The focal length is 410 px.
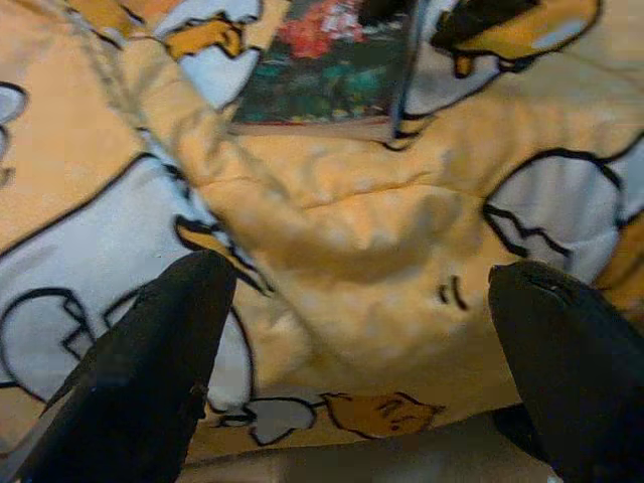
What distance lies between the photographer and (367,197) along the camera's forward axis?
0.286m

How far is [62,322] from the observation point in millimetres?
290

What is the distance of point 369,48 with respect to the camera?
13.81 inches

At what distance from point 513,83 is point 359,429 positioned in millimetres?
433

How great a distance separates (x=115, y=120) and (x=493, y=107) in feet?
0.901

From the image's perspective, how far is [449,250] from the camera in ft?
0.974

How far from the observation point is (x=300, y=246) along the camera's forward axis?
0.278 m

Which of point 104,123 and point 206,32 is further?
point 206,32

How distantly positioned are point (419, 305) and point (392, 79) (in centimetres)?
17.5

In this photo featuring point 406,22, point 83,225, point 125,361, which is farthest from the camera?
point 406,22

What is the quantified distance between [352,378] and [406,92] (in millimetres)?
233

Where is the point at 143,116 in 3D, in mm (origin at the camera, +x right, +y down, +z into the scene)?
(-147, -102, 330)

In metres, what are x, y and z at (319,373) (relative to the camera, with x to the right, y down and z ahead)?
(-0.006, 0.102, 0.326)

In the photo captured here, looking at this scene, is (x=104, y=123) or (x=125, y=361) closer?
(x=125, y=361)

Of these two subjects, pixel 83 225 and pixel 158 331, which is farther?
pixel 83 225

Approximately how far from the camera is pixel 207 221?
0.275m

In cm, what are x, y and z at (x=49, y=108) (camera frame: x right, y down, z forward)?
(-23.5, -11.5, 34.9)

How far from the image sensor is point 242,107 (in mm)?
361

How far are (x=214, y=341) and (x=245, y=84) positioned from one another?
0.340m

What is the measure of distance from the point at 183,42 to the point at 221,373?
1.151 ft

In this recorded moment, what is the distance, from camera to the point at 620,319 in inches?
2.76

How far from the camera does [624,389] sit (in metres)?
0.061

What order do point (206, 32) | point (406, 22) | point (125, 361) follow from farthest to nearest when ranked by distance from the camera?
point (206, 32) → point (406, 22) → point (125, 361)
